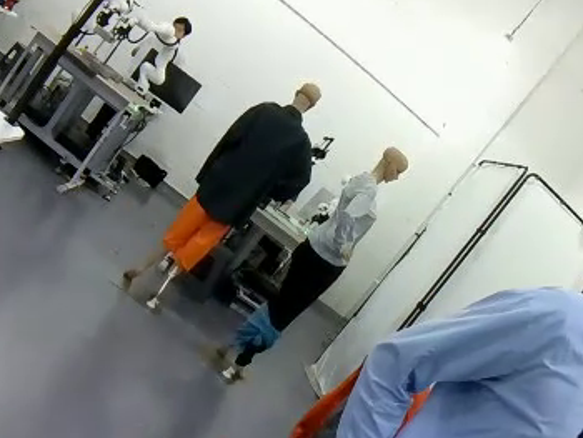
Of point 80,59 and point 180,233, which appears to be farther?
point 80,59

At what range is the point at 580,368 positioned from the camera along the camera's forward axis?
0.74m

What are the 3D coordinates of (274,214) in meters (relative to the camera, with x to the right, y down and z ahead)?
(-0.140, -0.041, 4.746)

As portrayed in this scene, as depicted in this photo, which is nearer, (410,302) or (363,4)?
(410,302)

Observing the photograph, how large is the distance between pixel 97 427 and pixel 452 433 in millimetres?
1801

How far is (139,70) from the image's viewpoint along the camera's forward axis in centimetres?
458.3

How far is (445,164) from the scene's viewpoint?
226.59 inches

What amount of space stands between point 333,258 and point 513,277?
1.18 m

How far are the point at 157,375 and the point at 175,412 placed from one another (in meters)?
0.27

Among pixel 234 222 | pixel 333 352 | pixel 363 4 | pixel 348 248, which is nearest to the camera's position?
pixel 348 248

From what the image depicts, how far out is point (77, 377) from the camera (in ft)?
7.94

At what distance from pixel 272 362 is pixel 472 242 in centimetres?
155.5

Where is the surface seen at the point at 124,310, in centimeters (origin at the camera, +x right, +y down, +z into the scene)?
(-94.4, 49.6, 327.1)

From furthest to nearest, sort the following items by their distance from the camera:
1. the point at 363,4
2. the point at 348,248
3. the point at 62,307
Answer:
the point at 363,4, the point at 348,248, the point at 62,307

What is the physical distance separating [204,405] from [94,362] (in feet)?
2.09

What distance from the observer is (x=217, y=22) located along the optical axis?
218.53 inches

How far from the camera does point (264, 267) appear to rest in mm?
4903

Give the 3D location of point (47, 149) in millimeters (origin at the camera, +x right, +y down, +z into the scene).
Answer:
(-2022, -598, 4711)

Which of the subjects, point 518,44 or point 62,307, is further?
point 518,44

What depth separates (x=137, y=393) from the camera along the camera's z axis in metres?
2.64

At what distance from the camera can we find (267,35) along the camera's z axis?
556.0 centimetres

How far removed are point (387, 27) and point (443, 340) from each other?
202.20 inches

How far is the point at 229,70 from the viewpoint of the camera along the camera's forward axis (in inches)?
221.57
